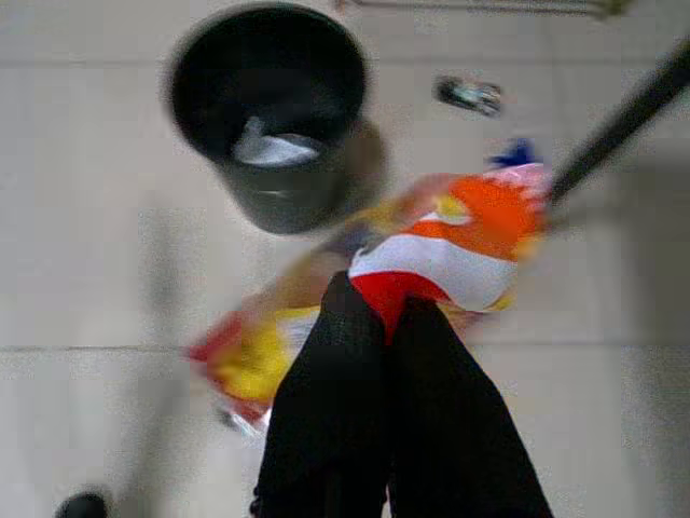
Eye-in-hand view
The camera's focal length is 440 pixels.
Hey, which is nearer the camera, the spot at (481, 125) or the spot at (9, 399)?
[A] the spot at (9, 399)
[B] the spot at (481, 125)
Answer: A
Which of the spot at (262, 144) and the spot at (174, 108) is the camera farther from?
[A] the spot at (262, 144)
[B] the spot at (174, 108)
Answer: A
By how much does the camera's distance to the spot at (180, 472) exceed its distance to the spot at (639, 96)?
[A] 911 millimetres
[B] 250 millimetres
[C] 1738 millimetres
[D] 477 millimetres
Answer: B
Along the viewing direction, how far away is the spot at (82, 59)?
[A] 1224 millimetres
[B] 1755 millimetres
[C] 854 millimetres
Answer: C
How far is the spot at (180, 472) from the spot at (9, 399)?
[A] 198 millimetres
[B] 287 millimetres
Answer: B
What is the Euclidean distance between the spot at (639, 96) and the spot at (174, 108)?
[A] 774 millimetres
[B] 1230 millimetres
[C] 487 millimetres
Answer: C
